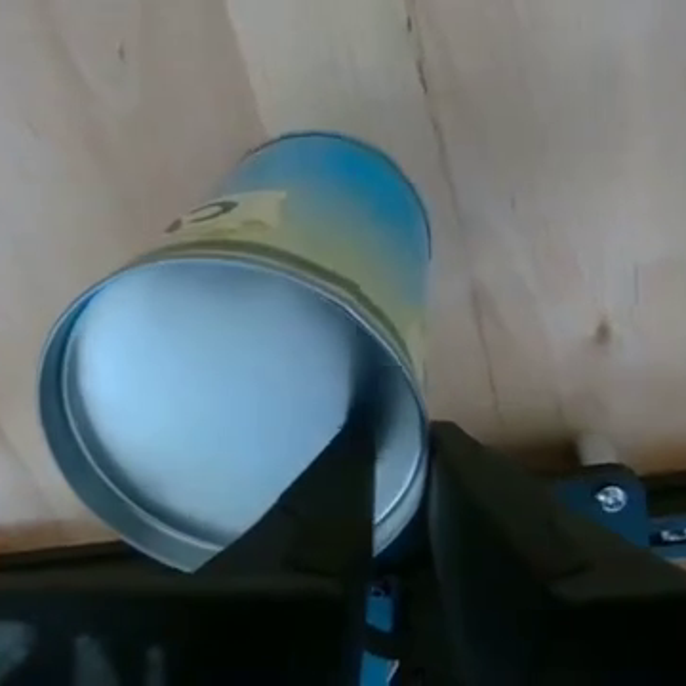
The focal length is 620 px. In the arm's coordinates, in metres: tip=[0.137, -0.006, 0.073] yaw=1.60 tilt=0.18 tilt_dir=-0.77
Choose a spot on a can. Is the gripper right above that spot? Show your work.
Can: at (313, 221)
Where the gripper would land: (400, 443)
Gap right in the image ≈ -0.018 m
Gap up in the image ≈ 0.036 m
Image right, in the arm's axes = (cos(yaw), sin(yaw)) = (cos(1.60), sin(1.60)) = (-0.029, 1.000)
Image up, in the arm's axes = (-sin(yaw), cos(yaw)) = (-1.000, -0.029)
Move = gap right * image right + gap up * image up = -0.018 * (-0.029, 1.000) + 0.036 * (-1.000, -0.029) = (-0.035, -0.019) m
Target = tip + move = (0.137, -0.006) + (-0.035, -0.019) = (0.102, -0.025) m
Length of the move = sqrt((-0.035)^2 + (-0.019)^2) = 0.040 m
Lined up (within 0.02 m)? 0.040 >= 0.02, so no
